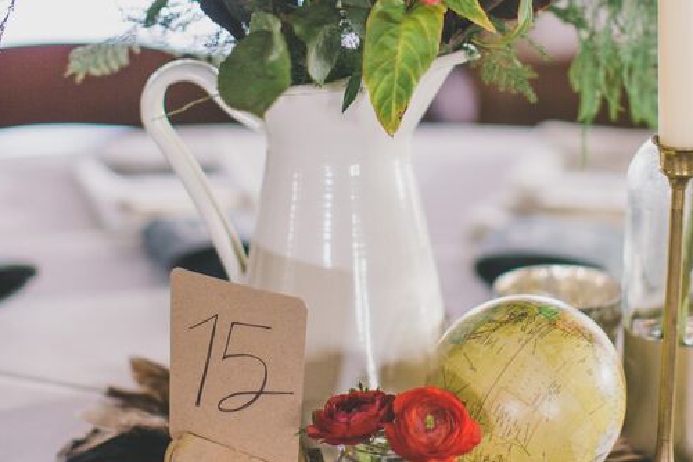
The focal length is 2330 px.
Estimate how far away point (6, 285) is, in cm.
147.7
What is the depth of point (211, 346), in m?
1.127
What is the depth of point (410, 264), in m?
1.192
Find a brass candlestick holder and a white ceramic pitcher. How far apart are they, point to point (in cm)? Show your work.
Brass candlestick holder: at (663, 459), depth ≈ 115.1 cm
White ceramic pitcher: at (329, 225), depth ≈ 117.4 cm
Gap in the image plane ≈ 20.1 cm
Depth gap = 117.4 − 115.1 = 2.3 cm
Straight-line distance = √(gap in the image plane² + depth gap²) = √(20.1² + 2.3²) = 20.2 cm
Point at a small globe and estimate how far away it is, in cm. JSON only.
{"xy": [534, 393], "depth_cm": 112.2}
